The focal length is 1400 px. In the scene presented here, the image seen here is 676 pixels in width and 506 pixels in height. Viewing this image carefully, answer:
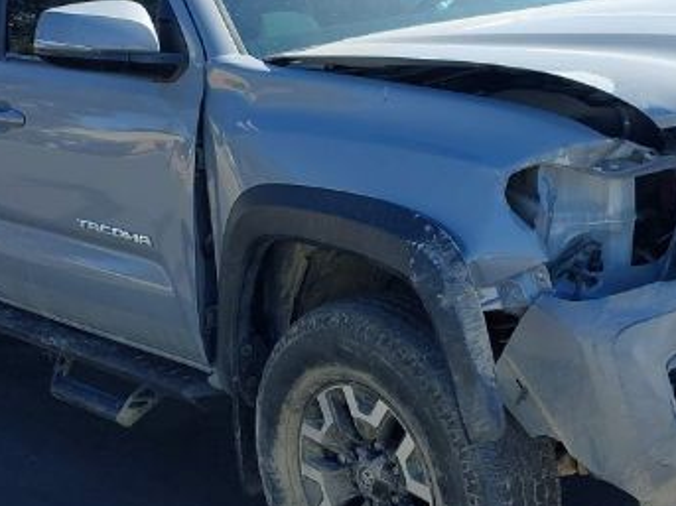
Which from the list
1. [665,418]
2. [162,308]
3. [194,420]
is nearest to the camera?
[665,418]

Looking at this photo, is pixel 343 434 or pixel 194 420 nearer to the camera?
pixel 343 434

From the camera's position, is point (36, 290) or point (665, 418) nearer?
point (665, 418)

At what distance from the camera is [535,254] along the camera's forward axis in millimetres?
3157

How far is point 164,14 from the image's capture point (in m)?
4.21

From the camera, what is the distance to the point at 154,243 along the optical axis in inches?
167

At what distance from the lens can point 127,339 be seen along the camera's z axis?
4.53 metres

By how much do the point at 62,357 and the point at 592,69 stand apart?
7.82 feet

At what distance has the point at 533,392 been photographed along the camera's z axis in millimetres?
3155

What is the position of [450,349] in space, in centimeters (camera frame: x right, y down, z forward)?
(26, 22, 319)

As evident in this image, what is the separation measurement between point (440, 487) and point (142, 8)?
165 centimetres

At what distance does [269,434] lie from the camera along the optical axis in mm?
3863

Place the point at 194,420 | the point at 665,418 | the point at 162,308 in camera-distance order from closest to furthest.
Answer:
the point at 665,418 < the point at 162,308 < the point at 194,420

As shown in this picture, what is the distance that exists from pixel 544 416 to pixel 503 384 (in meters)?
0.12

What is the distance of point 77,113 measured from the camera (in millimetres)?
4422

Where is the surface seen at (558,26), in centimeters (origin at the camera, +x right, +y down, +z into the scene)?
(60, -62, 381)

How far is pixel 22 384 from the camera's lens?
6055mm

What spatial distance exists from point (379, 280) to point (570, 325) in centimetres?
83

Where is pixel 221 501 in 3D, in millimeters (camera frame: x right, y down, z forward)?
(-392, 837, 4744)

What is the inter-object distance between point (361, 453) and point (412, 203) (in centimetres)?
74

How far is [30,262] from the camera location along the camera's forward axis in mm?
4802

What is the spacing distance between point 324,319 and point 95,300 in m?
1.22

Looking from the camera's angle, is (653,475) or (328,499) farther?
(328,499)
